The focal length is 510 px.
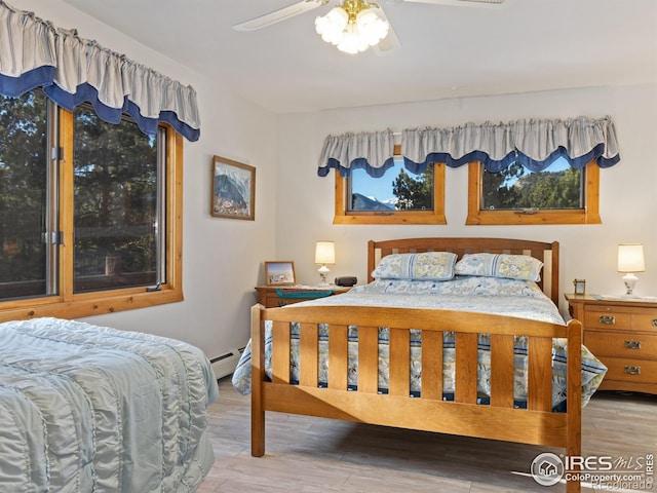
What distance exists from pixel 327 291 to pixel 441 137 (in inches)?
67.1

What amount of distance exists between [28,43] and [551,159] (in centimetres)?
379

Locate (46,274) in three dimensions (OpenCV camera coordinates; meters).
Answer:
(-1.56, 0.16, 2.81)

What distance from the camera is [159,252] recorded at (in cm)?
366

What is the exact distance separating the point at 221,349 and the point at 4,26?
8.98 ft

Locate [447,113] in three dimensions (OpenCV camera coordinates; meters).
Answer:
(1.07, -1.20, 4.59)

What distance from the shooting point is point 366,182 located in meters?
4.91

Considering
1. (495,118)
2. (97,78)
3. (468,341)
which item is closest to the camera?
(468,341)

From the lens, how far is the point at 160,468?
5.36ft

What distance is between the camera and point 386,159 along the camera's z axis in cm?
470

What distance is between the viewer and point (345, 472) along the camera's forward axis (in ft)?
8.11

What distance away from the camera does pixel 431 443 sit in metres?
2.85

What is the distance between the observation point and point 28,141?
2709 millimetres

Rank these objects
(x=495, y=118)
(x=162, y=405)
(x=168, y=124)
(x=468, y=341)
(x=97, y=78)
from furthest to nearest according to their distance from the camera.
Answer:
(x=495, y=118)
(x=168, y=124)
(x=97, y=78)
(x=468, y=341)
(x=162, y=405)

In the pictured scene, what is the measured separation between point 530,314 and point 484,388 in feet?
1.76

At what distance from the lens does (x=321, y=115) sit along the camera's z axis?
16.5 feet

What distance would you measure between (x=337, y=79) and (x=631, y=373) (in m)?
3.11

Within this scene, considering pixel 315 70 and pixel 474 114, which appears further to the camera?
pixel 474 114

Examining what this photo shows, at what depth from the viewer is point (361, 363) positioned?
8.21 feet

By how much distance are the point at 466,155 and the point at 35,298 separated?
3.45m

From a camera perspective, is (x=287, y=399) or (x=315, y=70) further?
(x=315, y=70)

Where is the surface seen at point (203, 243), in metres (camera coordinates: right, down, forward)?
(-0.98, -0.02, 4.01)

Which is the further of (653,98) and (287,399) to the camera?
(653,98)
